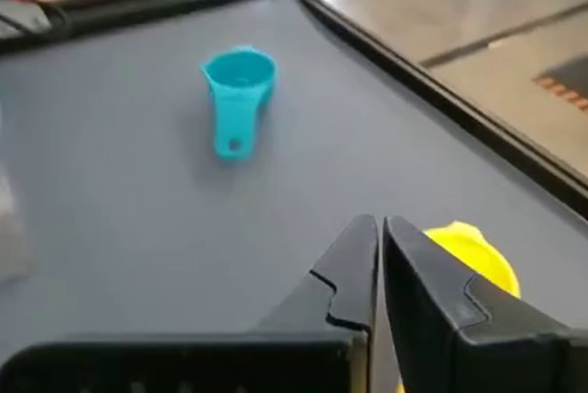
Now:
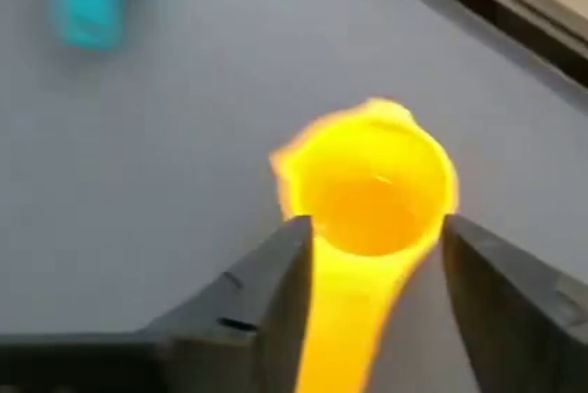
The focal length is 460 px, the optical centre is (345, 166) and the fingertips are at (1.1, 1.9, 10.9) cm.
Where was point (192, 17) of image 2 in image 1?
[306, 143]
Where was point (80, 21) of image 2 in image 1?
[232, 140]
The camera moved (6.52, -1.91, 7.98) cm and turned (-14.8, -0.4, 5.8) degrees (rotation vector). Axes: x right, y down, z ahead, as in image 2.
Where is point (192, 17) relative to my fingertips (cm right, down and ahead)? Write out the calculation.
In image 1: (306, 143)
Lens distortion: small
Corrected for the turn = (306, 143) rotated by (14.8, 0.4, -5.8) degrees = (299, 24)
Shift in x = 299 − 192 = 107 px
Pixels from centre = 299 − 345 = -46 px
Depth = (focal length × move right − pixels from centre × move ahead) / shift = (460 × 6.52 − (-46) × 7.98) / 107 = (2999.2 − (-367.08)) / 107 = 3366.28 / 107 = 31.5 cm
Right of the camera ≈ -10.6 cm
Down from the camera ≈ -10.3 cm
From the fingertips = (right, down, depth) − fingertips = (-10.6, -10.3, 31.5) − (1.1, 1.9, 10.9) = (-11.7, -12.2, 20.6) cm
Between the fingers? no
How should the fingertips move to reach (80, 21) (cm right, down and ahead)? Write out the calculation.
In image 1: (232, 140)
Lens distortion: small
Corrected for the turn = (232, 140) rotated by (14.8, 0.4, -5.8) degrees = (222, 29)
Shift in x = 222 − 80 = 142 px
Pixels from centre = 222 − 345 = -123 px
Depth = (focal length × move right − pixels from centre × move ahead) / shift = (460 × 6.52 − (-123) × 7.98) / 142 = (2999.2 − (-981.54)) / 142 = 3980.74 / 142 = 28.0 cm
Right of the camera ≈ -16.3 cm
Down from the camera ≈ -8.9 cm
From the fingertips = (right, down, depth) − fingertips = (-16.3, -8.9, 28.0) − (1.1, 1.9, 10.9) = (-17.4, -10.8, 17.1) cm
Between the fingers? no
